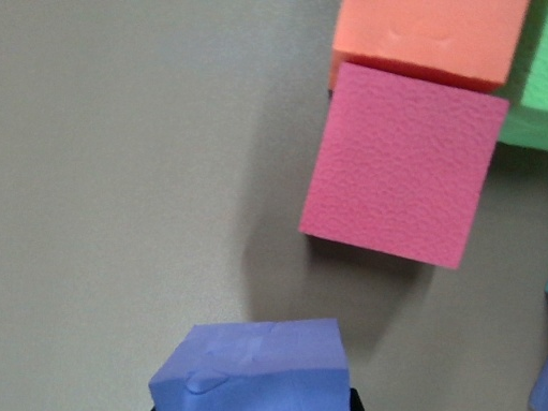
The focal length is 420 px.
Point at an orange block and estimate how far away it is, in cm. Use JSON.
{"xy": [458, 43], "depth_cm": 13.7}
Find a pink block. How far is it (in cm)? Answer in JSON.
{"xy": [408, 145], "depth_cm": 14.2}
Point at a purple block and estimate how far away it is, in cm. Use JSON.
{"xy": [250, 396], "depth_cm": 12.2}
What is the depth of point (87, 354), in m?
0.235
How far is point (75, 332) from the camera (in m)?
0.233
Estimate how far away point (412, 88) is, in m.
0.139
